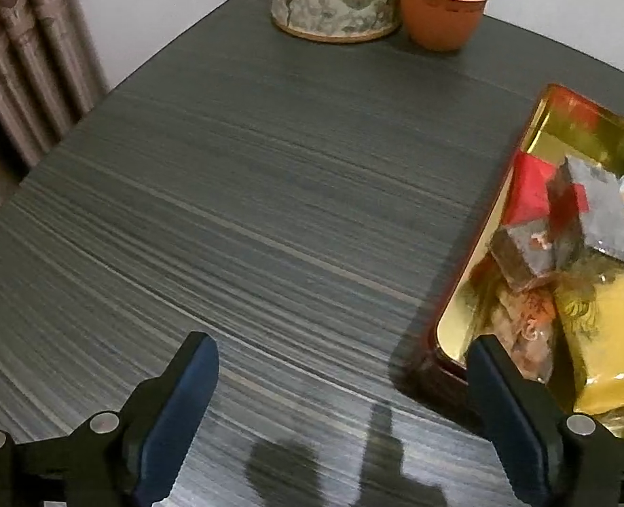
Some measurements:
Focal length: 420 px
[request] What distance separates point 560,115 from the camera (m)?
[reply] Roughly 0.262 meters
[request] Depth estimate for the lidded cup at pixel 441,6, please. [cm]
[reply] Roughly 29.0 centimeters
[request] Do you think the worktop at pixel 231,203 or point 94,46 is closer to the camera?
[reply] The worktop at pixel 231,203
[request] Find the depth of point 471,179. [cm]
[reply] Roughly 26.3 centimeters
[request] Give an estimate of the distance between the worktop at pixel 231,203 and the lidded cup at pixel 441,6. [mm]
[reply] Roughly 234 millimeters
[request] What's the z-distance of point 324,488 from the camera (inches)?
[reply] Roughly 6.6 inches
